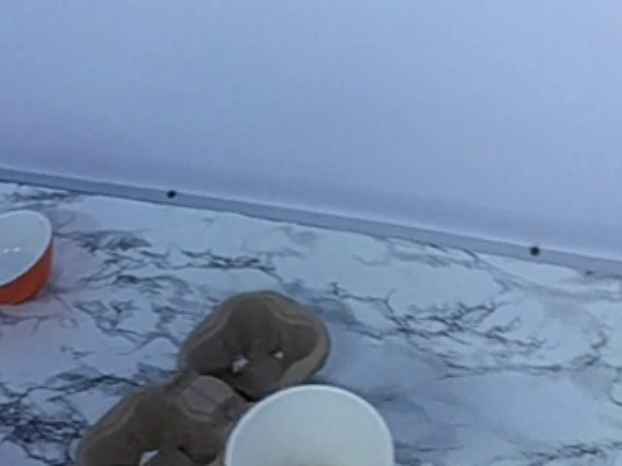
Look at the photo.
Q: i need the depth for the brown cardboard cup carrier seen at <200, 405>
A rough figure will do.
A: 44 cm
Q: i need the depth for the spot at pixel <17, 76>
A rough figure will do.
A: 71 cm
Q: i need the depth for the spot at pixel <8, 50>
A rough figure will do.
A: 69 cm
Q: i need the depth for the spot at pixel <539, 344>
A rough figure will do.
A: 50 cm
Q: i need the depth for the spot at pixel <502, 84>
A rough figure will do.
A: 51 cm
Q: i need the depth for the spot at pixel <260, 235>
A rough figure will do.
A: 65 cm
